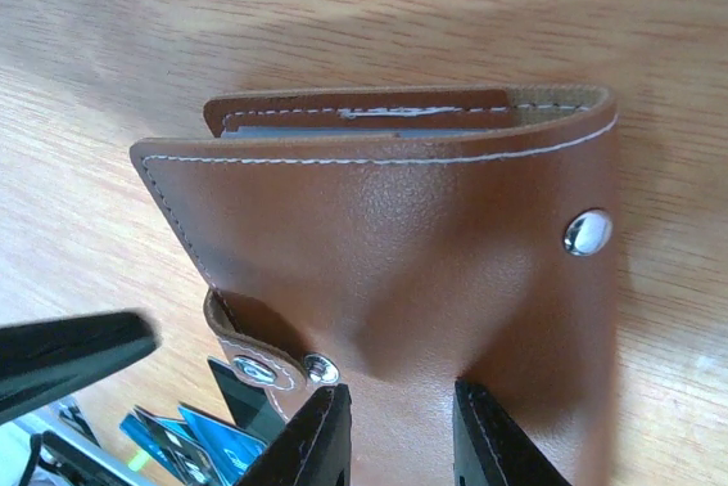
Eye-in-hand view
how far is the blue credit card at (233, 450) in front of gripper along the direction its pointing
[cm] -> 8.4cm
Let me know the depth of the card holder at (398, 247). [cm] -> 7.6cm
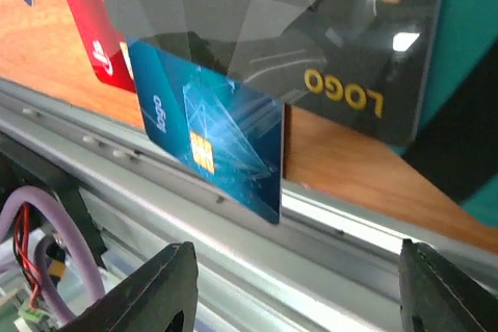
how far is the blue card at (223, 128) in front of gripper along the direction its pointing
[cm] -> 1.4cm
